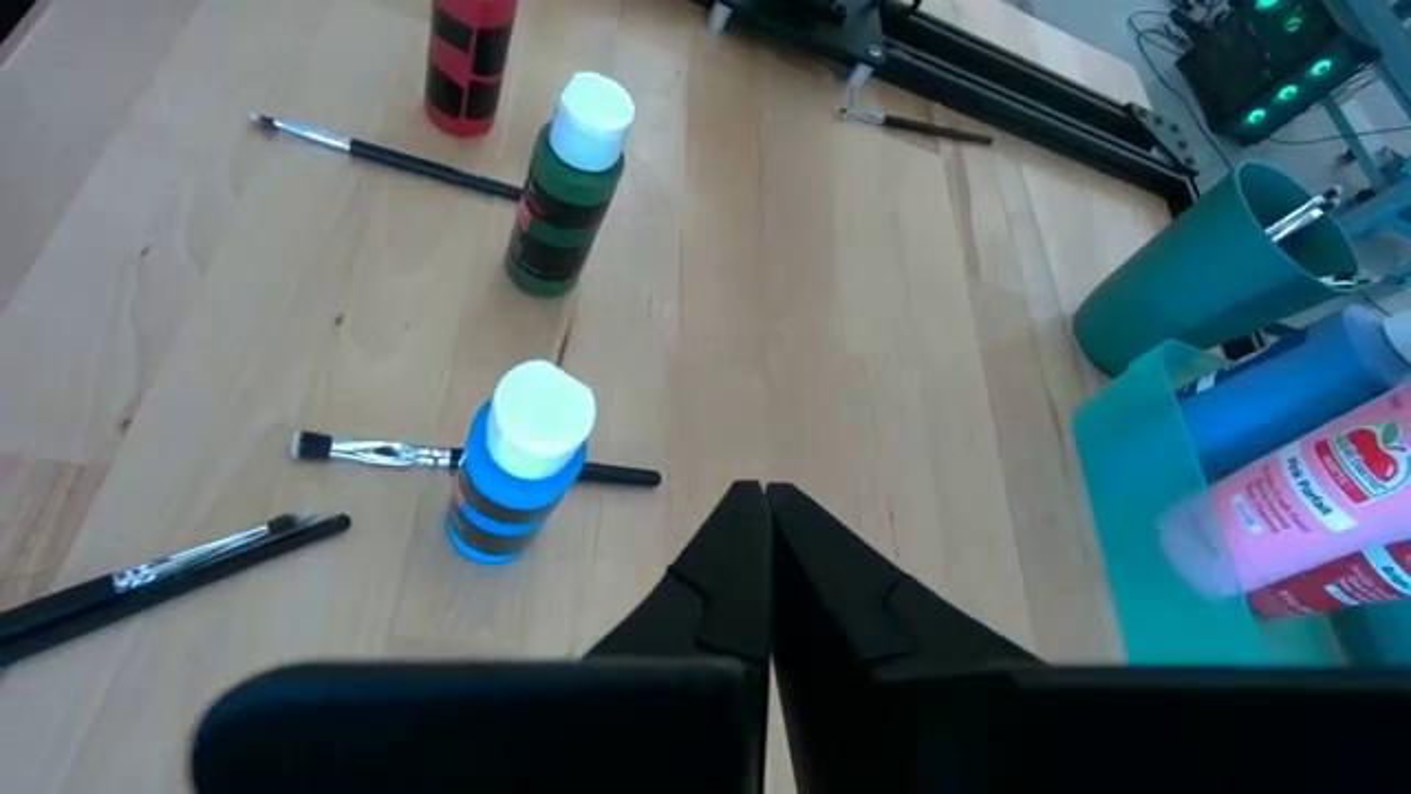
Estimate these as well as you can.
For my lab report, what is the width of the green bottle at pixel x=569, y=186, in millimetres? 32
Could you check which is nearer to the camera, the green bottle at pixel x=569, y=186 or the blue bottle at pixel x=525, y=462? blue bottle
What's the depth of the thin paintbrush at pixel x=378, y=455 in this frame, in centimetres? 26.0
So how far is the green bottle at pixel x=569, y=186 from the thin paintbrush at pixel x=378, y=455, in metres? 0.120
